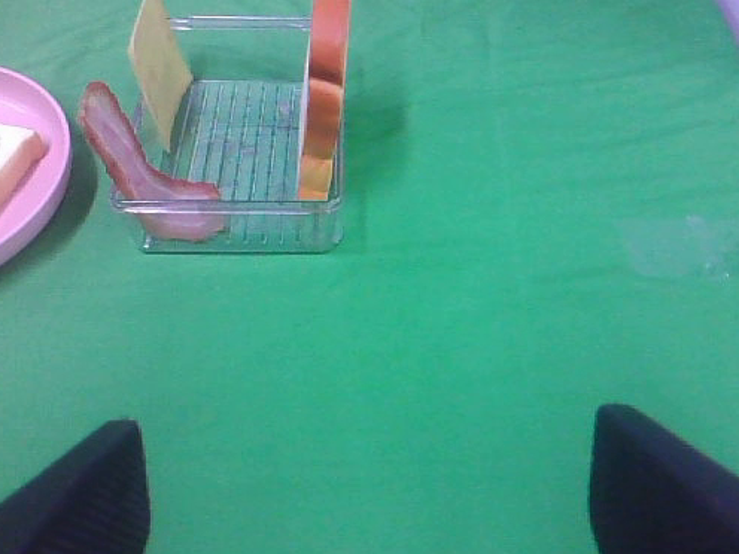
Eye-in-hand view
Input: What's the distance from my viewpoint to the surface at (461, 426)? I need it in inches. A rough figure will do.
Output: 15 inches
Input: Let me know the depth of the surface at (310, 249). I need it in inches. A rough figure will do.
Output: 18 inches
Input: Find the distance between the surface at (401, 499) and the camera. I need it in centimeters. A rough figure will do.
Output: 36 centimeters
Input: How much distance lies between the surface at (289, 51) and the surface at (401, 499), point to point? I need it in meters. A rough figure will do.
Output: 0.38 meters
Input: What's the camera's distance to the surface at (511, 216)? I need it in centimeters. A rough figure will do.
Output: 48 centimeters
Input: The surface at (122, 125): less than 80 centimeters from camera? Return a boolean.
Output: True
